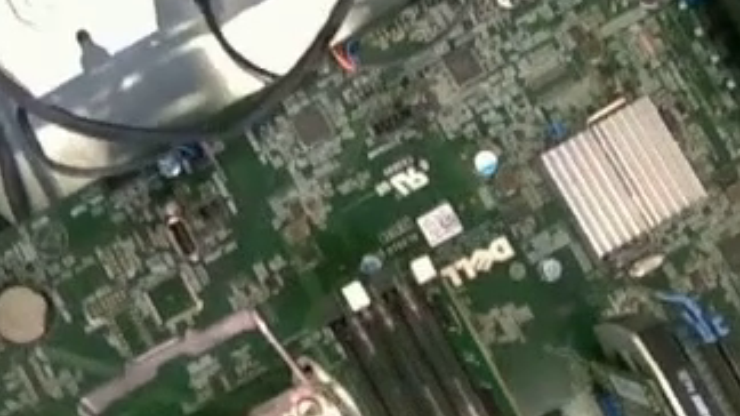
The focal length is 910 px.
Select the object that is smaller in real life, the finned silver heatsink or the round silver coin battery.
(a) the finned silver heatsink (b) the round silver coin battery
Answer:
(b)
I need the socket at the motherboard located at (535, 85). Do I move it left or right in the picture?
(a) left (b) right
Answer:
(b)
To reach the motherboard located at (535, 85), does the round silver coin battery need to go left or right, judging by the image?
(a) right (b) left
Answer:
(a)
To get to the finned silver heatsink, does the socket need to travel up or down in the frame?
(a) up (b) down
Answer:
(a)
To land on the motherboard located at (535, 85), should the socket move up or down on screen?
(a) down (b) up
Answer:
(b)
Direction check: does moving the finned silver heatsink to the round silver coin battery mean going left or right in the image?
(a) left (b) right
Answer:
(a)
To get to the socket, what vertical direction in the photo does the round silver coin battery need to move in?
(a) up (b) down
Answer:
(b)
